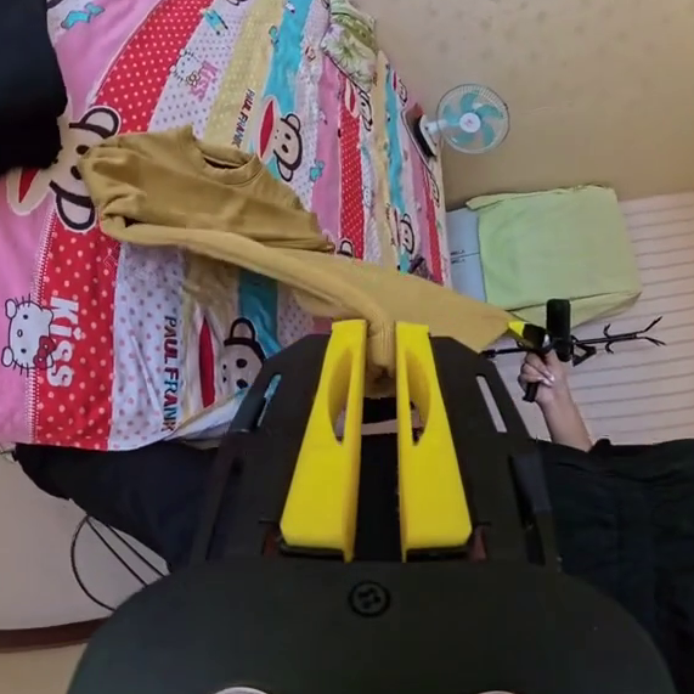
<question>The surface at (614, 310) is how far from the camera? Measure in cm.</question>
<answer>Approximately 207.8 cm</answer>
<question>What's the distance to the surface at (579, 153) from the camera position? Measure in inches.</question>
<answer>Approximately 70.8 in</answer>
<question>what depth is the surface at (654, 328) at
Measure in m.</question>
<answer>Approximately 1.933 m</answer>
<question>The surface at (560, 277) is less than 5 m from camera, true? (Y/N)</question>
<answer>Y</answer>
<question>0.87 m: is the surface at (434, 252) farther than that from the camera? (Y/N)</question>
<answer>Y</answer>
